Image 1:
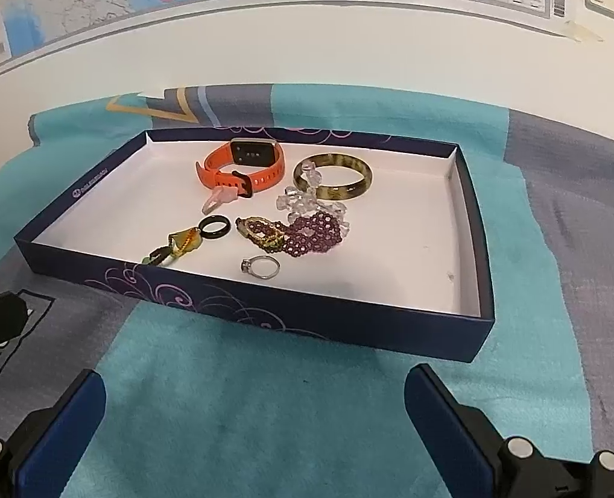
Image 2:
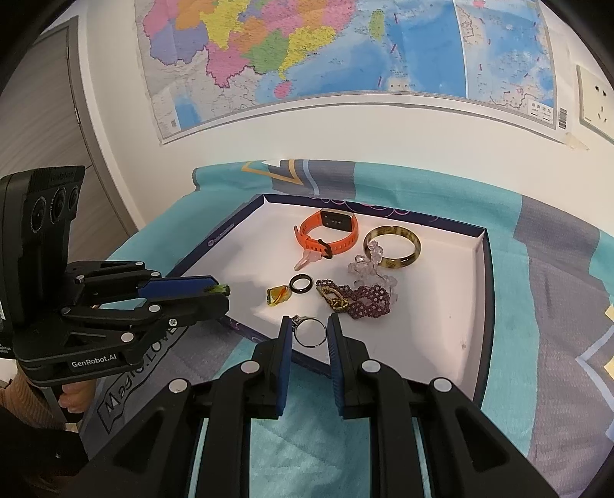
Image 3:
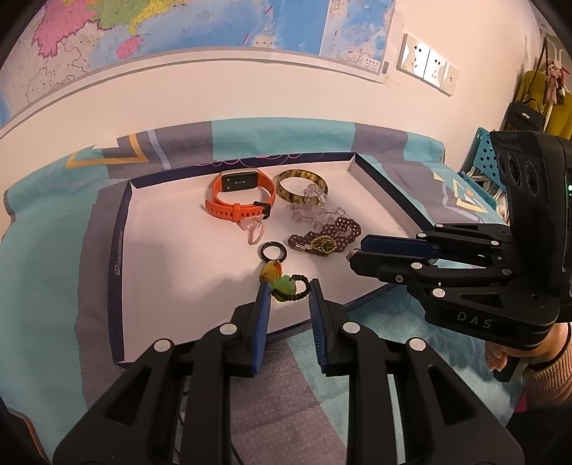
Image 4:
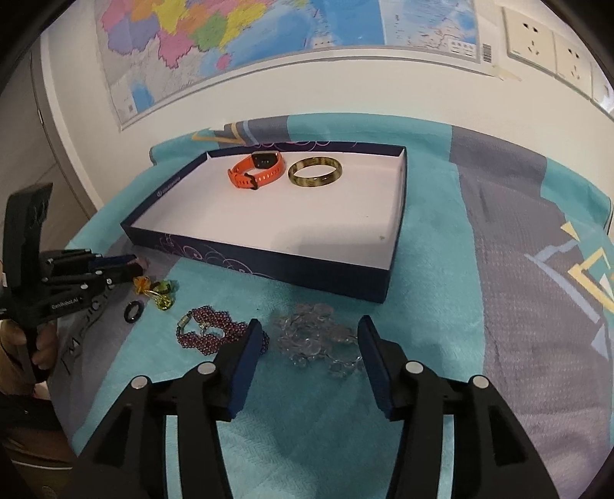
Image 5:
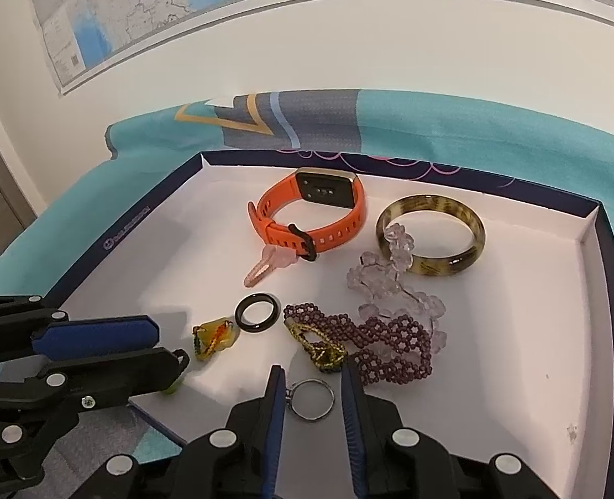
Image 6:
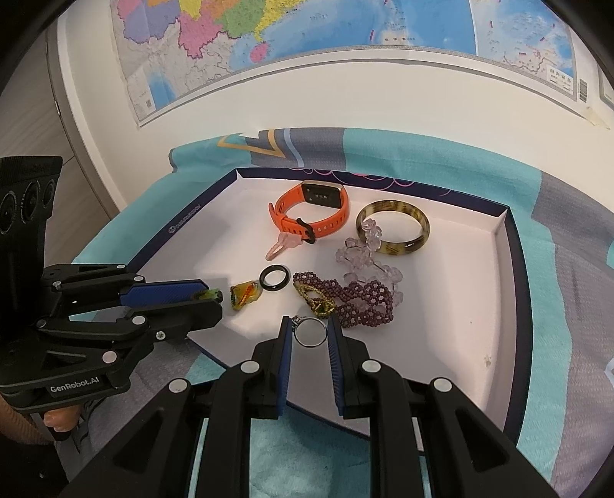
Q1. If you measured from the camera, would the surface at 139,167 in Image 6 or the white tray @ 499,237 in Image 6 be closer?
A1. the white tray @ 499,237 in Image 6

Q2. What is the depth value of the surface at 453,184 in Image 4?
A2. approximately 21.0 centimetres

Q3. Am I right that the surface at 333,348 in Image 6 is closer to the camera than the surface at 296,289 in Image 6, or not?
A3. yes

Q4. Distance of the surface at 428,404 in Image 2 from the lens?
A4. approximately 6.2 centimetres

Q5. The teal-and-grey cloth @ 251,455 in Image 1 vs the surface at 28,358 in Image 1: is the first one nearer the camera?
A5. yes

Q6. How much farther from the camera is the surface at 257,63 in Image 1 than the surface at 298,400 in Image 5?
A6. 25.2 centimetres

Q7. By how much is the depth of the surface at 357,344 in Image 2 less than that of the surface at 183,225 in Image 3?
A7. 9.6 centimetres

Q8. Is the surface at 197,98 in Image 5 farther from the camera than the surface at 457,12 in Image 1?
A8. yes

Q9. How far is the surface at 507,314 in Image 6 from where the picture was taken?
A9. approximately 10.9 centimetres

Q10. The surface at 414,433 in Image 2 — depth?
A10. approximately 4.8 centimetres

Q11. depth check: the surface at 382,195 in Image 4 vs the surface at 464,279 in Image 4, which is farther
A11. the surface at 382,195 in Image 4

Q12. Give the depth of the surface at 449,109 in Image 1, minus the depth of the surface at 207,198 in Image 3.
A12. 11.8 centimetres

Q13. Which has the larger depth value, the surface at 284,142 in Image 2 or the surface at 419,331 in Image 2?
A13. the surface at 284,142 in Image 2

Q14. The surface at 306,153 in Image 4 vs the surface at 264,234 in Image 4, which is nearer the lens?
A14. the surface at 264,234 in Image 4

